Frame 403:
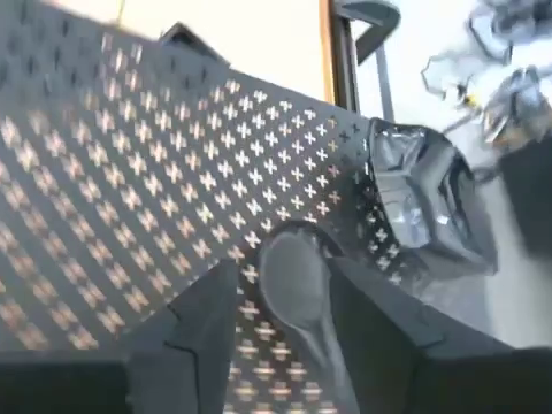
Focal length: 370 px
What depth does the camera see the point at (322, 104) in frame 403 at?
I'd estimate 22.1 cm.

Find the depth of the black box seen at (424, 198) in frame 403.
The camera is 19.7 cm from the black box seen at (424, 198) in frame 403.

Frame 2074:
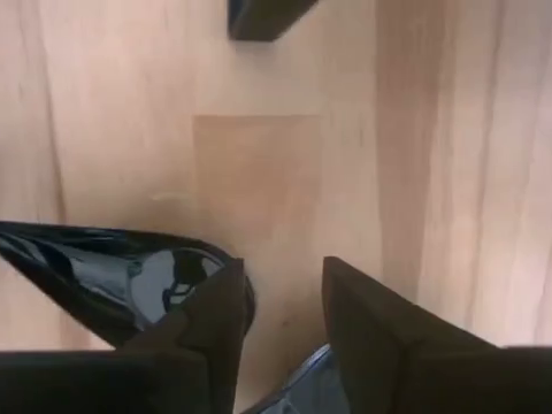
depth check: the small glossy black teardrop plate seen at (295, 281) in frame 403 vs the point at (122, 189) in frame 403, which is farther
The small glossy black teardrop plate seen at (295, 281) in frame 403.

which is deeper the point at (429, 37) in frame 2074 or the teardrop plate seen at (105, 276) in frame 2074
The point at (429, 37) in frame 2074 is the farther one.

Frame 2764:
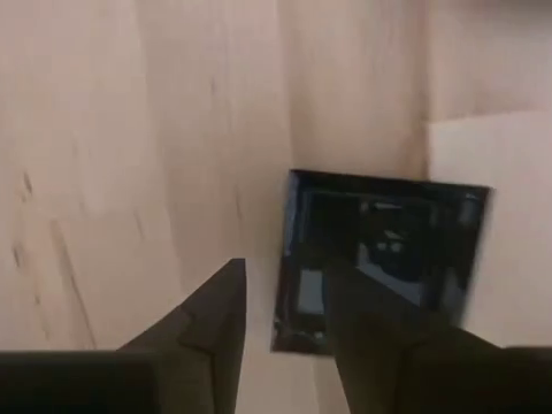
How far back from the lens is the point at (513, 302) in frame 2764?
14.3 cm or so.

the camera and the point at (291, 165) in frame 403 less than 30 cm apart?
Yep

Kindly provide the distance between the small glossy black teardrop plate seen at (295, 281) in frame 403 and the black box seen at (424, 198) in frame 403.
About 8.2 cm.

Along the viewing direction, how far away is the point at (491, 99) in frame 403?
The depth is 243.5 cm.

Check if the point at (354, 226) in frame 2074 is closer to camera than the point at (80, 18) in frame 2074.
Nope

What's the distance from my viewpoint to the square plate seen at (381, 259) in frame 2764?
I'd estimate 12.1 cm.

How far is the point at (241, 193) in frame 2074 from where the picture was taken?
Somewhere near 14.3 cm.

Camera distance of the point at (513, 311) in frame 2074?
Somewhere near 18.5 cm.

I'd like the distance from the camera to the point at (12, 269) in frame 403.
Somewhere near 11.8 cm.

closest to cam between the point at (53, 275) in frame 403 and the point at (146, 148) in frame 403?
That would be the point at (53, 275) in frame 403.

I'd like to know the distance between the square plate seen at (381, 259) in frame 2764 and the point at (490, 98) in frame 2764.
6.5 cm

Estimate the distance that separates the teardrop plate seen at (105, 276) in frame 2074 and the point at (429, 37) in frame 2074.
Approximately 14.5 cm.

